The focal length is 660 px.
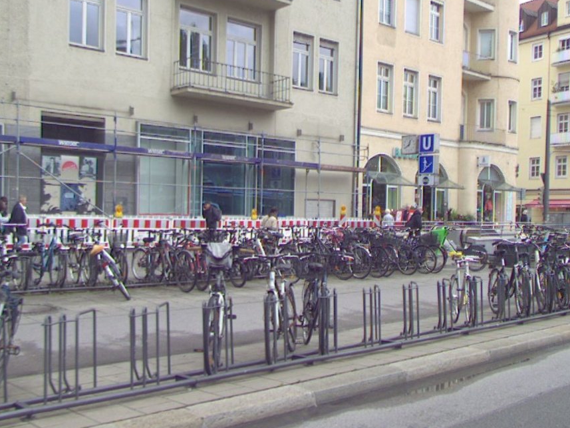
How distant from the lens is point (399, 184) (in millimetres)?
32111

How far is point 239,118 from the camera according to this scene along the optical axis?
82.4 feet

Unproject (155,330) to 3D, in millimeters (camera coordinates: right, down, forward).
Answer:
(-1599, 1379, 8065)

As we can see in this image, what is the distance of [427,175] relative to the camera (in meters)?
25.8

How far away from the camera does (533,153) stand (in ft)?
205

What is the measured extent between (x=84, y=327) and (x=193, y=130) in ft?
53.2

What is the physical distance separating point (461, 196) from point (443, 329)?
91.6 ft

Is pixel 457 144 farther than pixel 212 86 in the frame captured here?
Yes

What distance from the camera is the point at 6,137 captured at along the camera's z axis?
1815cm

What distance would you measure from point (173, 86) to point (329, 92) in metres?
7.95

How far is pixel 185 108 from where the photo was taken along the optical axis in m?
23.5

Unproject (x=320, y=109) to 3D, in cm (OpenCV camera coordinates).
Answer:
(151, -426, 2815)

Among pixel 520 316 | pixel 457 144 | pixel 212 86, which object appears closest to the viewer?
pixel 520 316

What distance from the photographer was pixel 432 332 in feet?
27.4

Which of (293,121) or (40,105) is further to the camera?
(293,121)

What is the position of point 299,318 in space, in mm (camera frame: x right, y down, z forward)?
(163, 1180, 7740)

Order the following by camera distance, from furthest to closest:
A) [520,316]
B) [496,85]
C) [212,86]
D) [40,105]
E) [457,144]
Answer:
[496,85]
[457,144]
[212,86]
[40,105]
[520,316]

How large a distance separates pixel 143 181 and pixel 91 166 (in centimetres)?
252

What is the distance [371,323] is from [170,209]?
1572 cm

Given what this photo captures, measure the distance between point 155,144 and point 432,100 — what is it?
641 inches

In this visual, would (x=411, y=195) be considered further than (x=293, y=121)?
Yes

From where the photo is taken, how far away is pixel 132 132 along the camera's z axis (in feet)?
72.2

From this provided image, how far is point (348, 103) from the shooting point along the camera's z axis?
96.2ft
